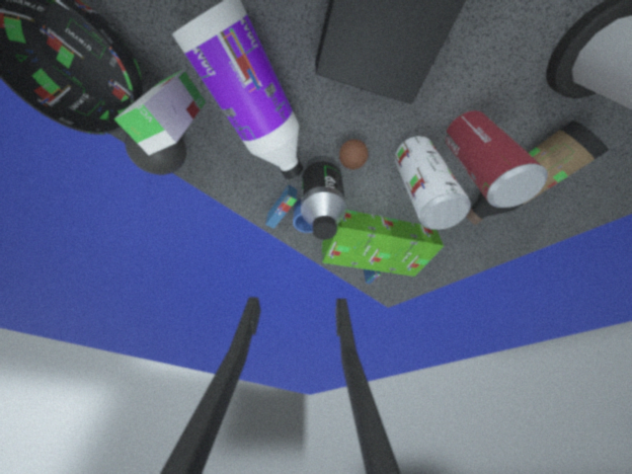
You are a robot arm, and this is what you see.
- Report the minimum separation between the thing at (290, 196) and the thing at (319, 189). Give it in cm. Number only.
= 2
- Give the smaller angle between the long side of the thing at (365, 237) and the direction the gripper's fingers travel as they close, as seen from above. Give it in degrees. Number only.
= 14
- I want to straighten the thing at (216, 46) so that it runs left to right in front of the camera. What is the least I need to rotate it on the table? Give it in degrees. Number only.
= 67
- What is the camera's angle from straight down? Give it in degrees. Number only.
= 47
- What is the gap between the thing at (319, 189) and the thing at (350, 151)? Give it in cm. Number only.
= 1
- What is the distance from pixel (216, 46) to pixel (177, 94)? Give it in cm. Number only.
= 8
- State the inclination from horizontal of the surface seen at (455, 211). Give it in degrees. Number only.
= 0
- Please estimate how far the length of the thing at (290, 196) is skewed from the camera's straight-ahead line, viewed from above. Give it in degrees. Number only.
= 35
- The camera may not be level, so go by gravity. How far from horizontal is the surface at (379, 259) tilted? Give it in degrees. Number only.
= 0
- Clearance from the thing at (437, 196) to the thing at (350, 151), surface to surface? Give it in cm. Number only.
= 4
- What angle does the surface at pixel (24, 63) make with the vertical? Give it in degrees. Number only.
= 19
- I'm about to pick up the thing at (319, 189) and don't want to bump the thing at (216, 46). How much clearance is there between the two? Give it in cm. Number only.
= 1
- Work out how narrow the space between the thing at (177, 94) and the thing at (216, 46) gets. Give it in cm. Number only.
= 3
